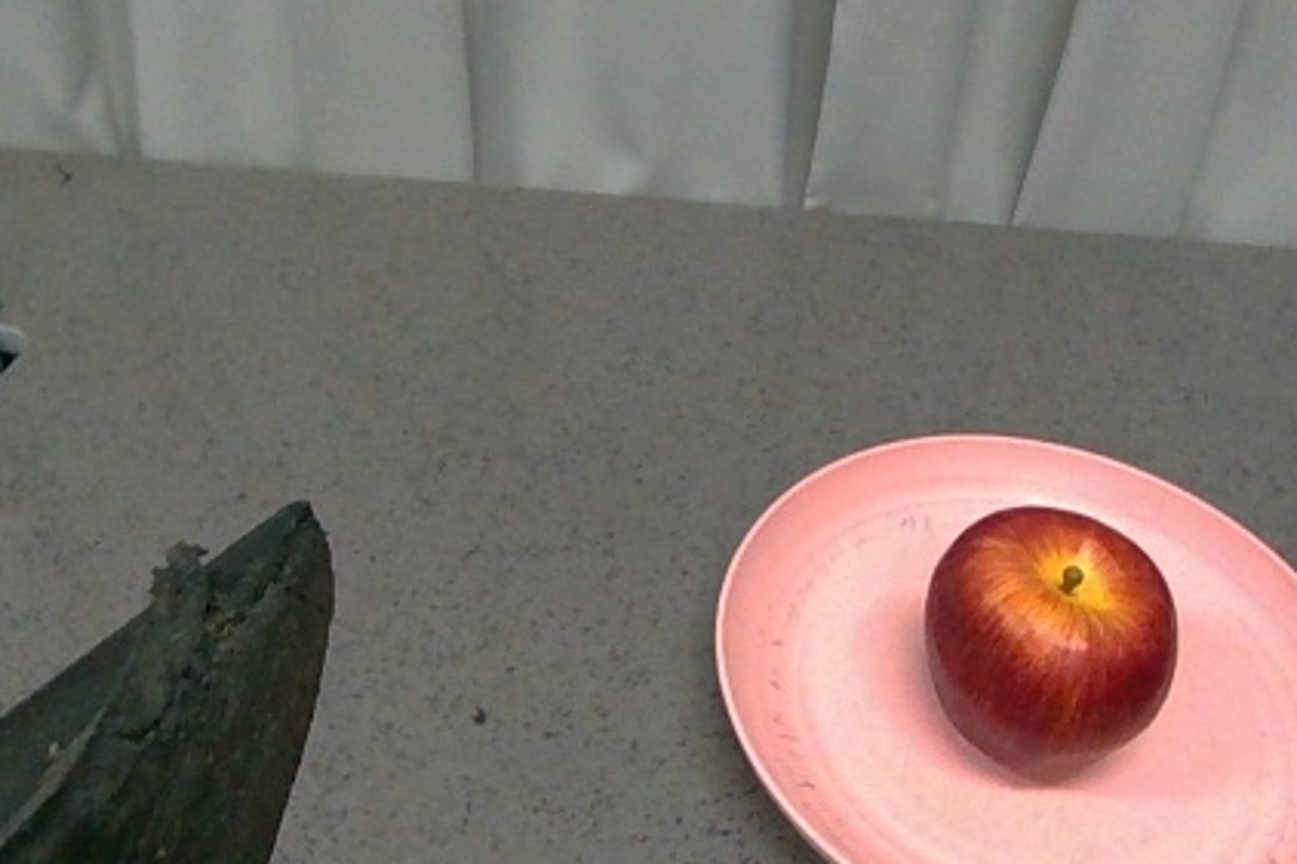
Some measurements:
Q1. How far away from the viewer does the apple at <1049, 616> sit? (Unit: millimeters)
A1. Looks like 373 millimeters.

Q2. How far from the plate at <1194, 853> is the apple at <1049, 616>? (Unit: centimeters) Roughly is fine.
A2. The distance is about 9 centimeters.

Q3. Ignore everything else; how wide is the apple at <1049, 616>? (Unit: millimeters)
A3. I'd put it at 76 millimeters.

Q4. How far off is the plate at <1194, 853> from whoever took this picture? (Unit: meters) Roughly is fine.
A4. 0.38 meters from the camera.

